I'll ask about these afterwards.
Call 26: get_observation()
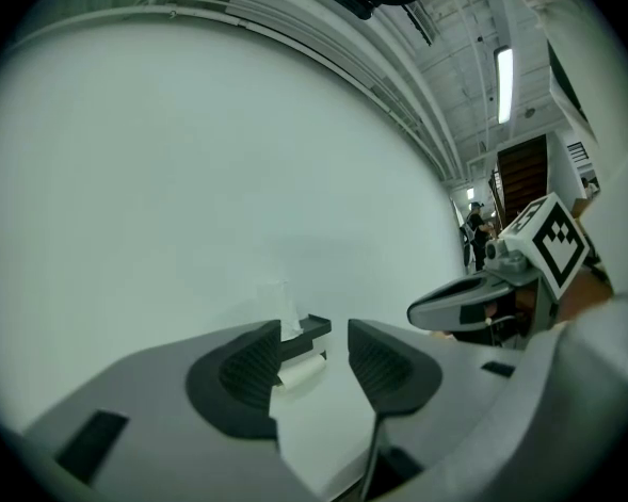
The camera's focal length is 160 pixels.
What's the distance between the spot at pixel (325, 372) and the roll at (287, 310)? ~275 mm
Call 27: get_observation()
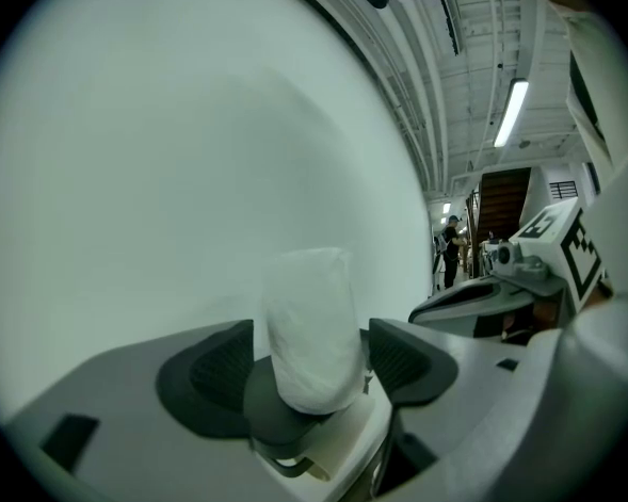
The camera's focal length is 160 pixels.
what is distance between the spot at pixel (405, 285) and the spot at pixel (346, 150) ~668 mm
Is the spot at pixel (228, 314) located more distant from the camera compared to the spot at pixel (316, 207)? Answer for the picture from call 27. No
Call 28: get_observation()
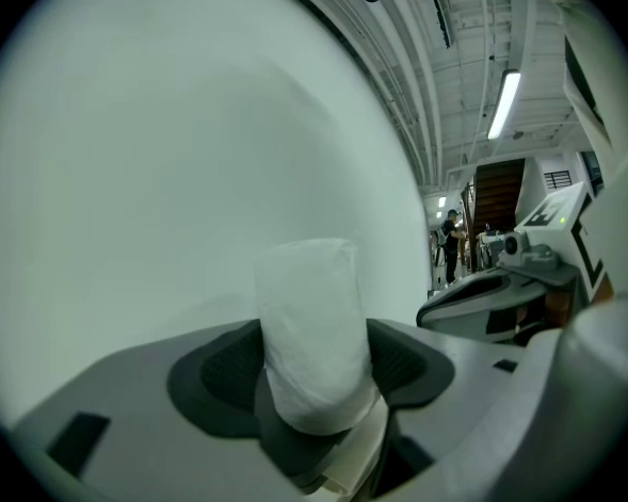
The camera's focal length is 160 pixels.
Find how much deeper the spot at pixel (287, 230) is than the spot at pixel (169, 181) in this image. ~87 mm
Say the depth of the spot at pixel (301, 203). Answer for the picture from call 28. ~198 mm
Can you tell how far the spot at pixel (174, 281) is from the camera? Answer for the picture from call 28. ~90 mm
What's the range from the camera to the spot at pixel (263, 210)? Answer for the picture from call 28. ~154 mm
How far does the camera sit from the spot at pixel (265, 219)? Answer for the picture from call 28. ~156 mm
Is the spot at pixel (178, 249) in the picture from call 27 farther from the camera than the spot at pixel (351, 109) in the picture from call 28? No
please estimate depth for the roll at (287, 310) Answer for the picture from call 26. ~261 mm
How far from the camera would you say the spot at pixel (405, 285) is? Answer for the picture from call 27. ~719 mm
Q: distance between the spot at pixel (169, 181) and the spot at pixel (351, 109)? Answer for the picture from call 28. ~592 mm
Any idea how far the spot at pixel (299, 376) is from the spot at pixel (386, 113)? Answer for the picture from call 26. ~2096 mm
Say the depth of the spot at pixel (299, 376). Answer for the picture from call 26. ~249 mm
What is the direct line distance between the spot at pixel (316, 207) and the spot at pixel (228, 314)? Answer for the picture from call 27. ~185 mm
